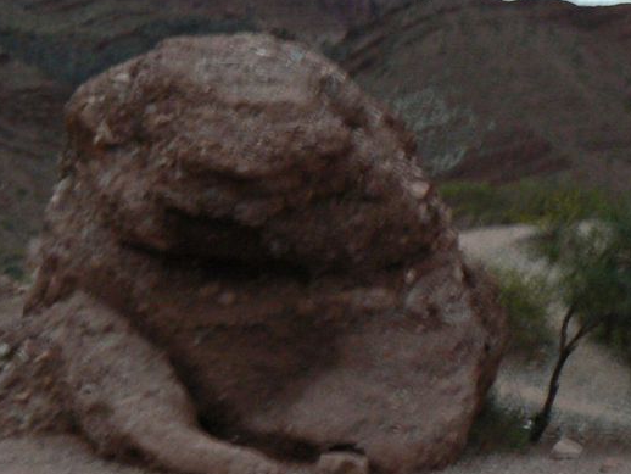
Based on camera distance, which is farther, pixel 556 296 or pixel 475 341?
pixel 556 296

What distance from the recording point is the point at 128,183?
34.9ft

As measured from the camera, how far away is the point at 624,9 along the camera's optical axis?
6001 centimetres

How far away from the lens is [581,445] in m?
12.4

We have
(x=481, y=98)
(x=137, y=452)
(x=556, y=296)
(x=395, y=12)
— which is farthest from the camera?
(x=395, y=12)

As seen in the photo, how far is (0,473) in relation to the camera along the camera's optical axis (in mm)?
9230

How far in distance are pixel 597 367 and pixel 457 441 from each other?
889 centimetres

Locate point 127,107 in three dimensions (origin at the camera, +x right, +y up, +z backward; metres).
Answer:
(-1.49, 1.02, -10.91)

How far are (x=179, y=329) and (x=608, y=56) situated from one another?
49637 millimetres

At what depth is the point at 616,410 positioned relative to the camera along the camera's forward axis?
16162 millimetres

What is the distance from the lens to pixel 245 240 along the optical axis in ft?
33.9

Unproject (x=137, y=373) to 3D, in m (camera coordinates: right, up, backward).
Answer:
(-1.32, -1.01, -10.24)

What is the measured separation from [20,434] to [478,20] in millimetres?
50128

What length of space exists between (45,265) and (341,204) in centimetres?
264

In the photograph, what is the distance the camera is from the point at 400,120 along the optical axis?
12.4 m

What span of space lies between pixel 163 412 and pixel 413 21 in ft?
170

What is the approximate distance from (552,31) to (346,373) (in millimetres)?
49780

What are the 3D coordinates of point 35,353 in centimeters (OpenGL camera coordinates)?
(-220, -92, -1082)

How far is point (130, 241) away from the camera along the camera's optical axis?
1075cm

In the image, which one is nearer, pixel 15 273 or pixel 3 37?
pixel 15 273

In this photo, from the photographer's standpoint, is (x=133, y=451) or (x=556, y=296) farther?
(x=556, y=296)

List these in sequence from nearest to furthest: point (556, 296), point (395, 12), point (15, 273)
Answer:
1. point (556, 296)
2. point (15, 273)
3. point (395, 12)

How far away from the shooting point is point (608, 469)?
35.4ft
